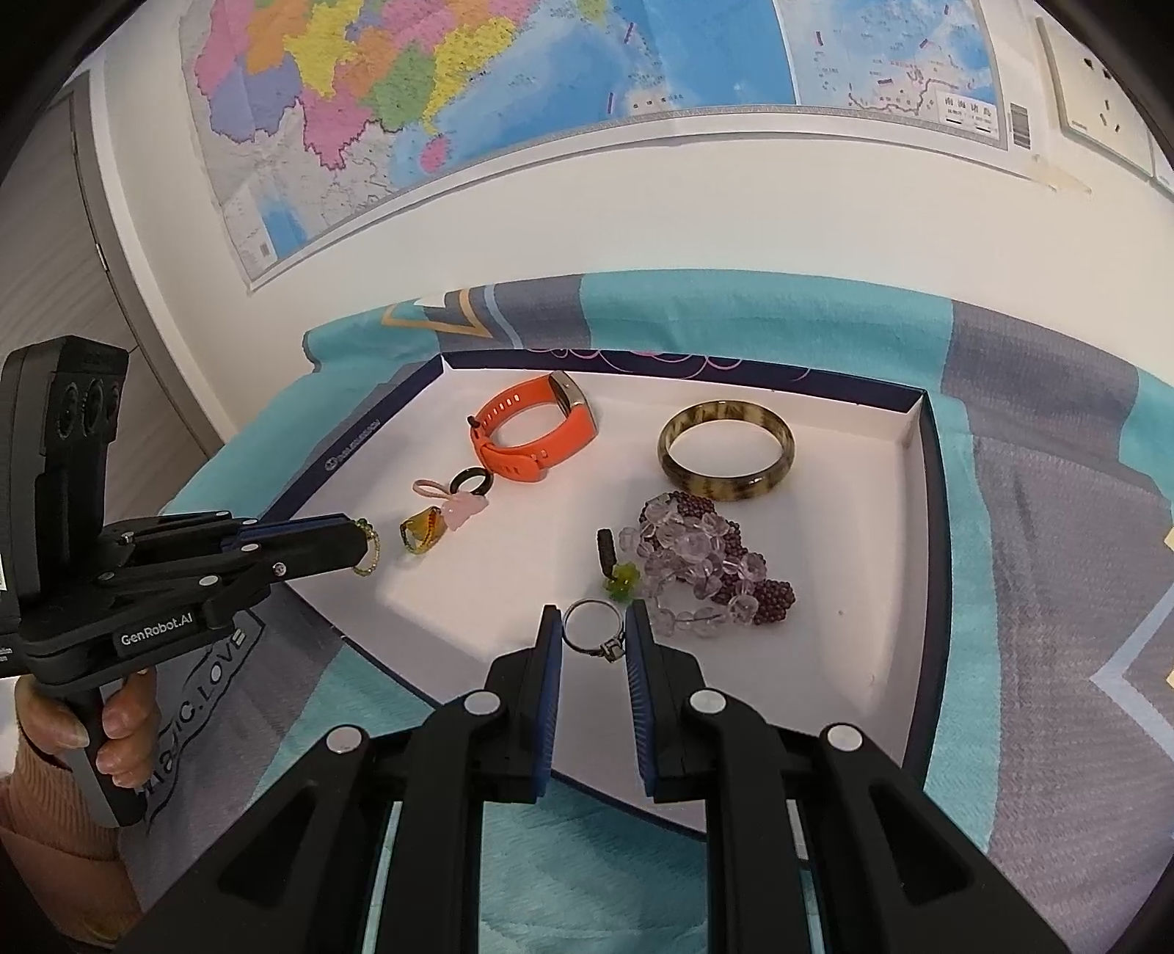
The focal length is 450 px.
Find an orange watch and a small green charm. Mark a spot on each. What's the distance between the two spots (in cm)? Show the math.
Orange watch: pixel (523, 461), depth ≈ 20.1 cm
Small green charm: pixel (621, 581), depth ≈ 15.0 cm
Difference in the image plane ≈ 6.1 cm
Depth difference = 20.1 - 15.0 = 5.1 cm
Total distance = sqrt(difference in the image plane^2 + depth difference^2) = sqrt(6.1^2 + 5.1^2) = 8.0 cm
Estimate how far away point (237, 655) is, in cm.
17.8
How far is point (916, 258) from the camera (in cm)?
18.7
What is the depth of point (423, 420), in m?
0.282
